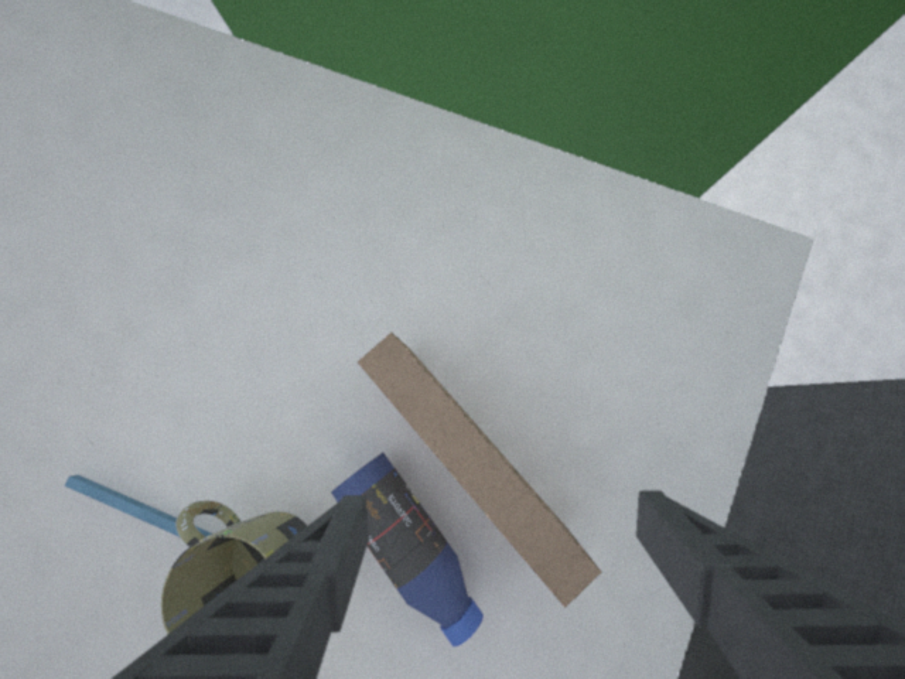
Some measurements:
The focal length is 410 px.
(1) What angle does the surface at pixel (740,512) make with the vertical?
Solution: Roughly 0 degrees
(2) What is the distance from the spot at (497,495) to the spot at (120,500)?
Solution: Roughly 0.314 m
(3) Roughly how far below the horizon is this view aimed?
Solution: Roughly 81 degrees
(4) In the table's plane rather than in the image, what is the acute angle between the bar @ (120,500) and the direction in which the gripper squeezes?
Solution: Roughly 22 degrees
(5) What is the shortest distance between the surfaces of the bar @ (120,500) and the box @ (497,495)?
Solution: Roughly 0.188 m
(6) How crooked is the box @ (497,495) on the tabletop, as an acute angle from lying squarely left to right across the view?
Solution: Roughly 48 degrees
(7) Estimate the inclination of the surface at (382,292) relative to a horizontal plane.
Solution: Roughly 0 degrees
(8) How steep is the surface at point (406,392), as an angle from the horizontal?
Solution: Roughly 0 degrees
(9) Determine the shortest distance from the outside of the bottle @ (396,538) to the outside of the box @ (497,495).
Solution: Roughly 0.038 m
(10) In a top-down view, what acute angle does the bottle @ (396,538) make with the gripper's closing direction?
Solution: Roughly 53 degrees
